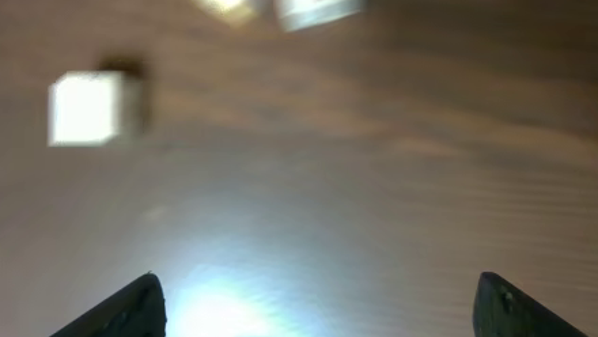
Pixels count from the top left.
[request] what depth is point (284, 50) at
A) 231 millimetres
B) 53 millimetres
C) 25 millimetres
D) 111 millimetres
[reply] A
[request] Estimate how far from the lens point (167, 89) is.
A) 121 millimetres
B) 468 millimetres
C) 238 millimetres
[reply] C
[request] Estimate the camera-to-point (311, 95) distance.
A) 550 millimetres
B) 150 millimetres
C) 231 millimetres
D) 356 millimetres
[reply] C
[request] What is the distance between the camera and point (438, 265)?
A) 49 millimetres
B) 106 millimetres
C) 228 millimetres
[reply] C
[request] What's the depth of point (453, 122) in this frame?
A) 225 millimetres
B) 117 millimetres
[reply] A
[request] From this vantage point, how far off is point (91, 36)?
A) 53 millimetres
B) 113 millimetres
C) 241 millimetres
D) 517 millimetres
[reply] C
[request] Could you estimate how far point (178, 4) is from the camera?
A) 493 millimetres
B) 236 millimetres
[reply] B
